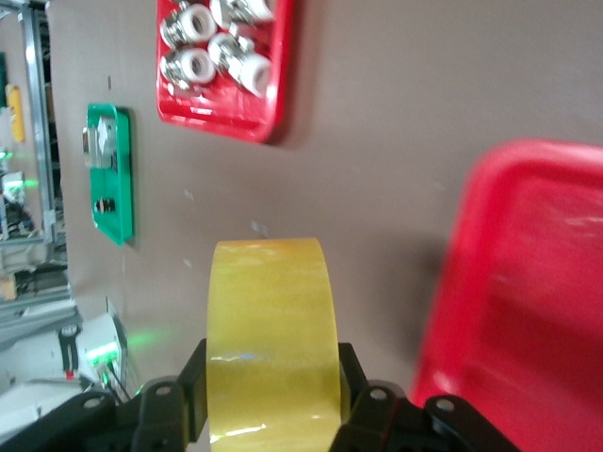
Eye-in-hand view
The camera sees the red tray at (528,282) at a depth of 25.6 cm.
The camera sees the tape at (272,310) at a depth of 15.2 cm.
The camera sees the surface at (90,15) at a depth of 93.7 cm.
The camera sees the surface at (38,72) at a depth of 184.4 cm.
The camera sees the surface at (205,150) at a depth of 57.4 cm.
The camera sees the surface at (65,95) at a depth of 125.4 cm.
